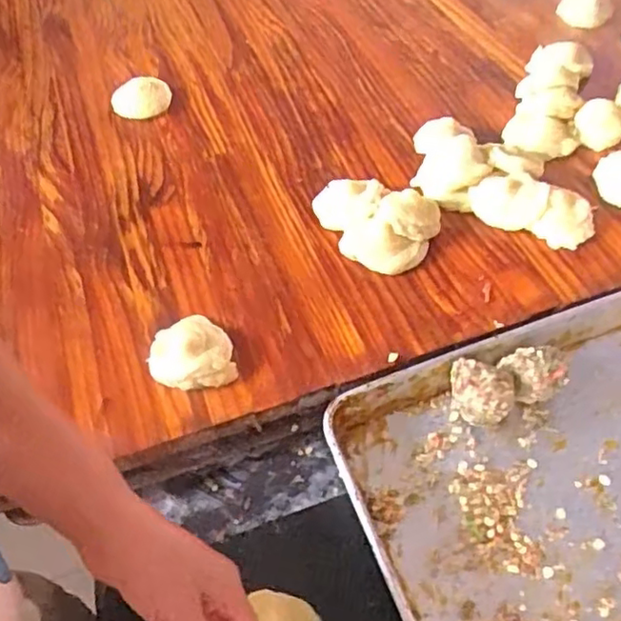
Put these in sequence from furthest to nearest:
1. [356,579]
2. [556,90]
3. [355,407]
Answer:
[556,90] > [355,407] > [356,579]

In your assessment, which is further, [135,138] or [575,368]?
[135,138]

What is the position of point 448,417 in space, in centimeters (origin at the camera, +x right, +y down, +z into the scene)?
(13.7, 10.7, 62.9)

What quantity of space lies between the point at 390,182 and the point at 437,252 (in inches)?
5.56

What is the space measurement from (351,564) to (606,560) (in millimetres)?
218

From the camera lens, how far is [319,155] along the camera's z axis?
2.722ft

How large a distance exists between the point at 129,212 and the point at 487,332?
462 mm

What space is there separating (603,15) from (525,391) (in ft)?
2.396

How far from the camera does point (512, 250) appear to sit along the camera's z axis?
0.717 metres

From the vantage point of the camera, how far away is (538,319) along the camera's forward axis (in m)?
0.647

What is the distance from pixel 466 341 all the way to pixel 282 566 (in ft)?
0.909

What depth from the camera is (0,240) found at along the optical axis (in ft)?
2.581

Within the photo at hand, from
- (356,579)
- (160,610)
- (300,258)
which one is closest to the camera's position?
(160,610)

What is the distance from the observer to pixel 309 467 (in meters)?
0.624

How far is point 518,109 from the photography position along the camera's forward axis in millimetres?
855

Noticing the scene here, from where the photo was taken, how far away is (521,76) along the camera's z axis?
35.64 inches

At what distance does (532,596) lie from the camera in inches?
20.61

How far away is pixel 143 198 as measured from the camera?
81.4 centimetres

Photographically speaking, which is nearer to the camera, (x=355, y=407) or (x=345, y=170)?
(x=355, y=407)

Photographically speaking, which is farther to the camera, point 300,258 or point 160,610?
point 300,258

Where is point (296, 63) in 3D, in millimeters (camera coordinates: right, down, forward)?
(-21, -384, 982)

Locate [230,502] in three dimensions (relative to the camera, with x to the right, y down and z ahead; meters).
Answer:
(-0.076, 0.184, 0.606)

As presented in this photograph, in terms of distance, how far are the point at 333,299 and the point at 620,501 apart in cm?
33.5
